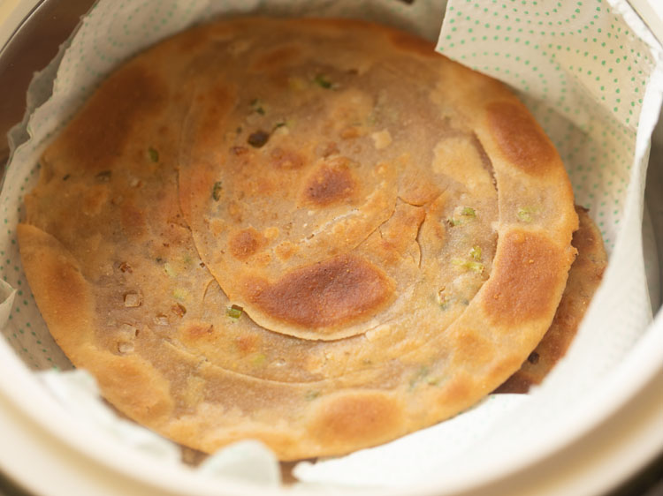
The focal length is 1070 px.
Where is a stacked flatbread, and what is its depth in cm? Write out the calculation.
Pixel: (297, 235)
Endpoints: (23, 244), (575, 226)
Size in the image = sqrt((575 - 23)^2 + (244 - 226)^2) = 552 px
True size ≈ 17.8 cm
Distance from the camera = focal length * true size / size in the image = 1070 * 17.8 / 552 = 34.5 cm
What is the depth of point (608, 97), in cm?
35.5
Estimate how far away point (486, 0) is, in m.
0.359
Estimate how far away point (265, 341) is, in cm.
33.1
